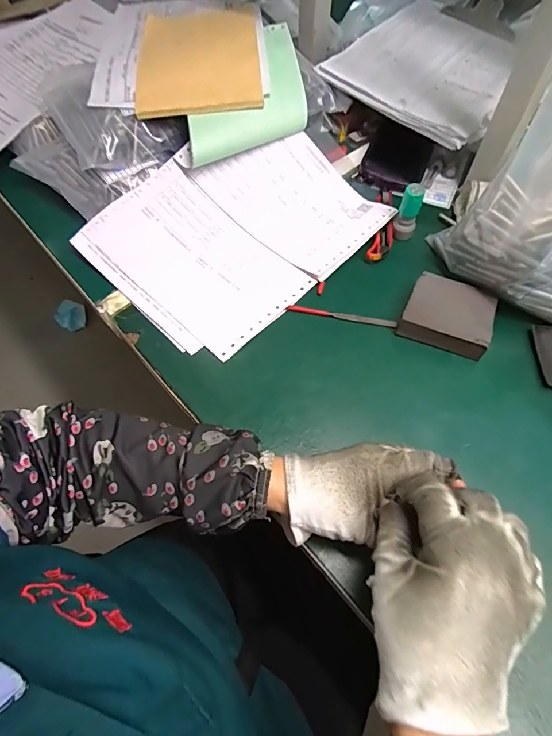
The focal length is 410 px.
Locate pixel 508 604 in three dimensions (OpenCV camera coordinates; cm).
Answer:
(11.3, 11.6, 20.0)

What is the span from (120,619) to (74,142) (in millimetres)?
507

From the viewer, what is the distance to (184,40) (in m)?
0.512

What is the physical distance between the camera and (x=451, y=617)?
19.3cm

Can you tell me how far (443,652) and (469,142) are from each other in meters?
0.532

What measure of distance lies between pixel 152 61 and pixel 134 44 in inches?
1.95

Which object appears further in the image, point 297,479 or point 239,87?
point 239,87

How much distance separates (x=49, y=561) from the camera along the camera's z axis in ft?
0.881

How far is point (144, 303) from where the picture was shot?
0.427 metres

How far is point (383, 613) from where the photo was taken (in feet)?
0.702

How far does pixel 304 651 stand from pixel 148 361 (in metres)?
0.381

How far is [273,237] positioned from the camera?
0.475 metres

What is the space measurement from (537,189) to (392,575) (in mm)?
311

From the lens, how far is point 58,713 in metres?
0.167

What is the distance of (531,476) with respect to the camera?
13.21 inches

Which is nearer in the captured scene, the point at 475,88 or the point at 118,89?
the point at 118,89

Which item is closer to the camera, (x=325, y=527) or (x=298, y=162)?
(x=325, y=527)

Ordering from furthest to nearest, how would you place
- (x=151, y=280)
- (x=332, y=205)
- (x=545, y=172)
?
(x=332, y=205)
(x=151, y=280)
(x=545, y=172)

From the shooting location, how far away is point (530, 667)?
27.1 centimetres

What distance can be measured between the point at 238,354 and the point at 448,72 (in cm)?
50.6

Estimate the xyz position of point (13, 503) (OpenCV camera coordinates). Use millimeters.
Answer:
(-163, 84, 250)

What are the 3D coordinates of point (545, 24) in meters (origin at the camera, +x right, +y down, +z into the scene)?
(0.239, -0.305, 0.360)

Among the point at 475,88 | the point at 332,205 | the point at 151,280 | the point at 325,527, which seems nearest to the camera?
the point at 325,527
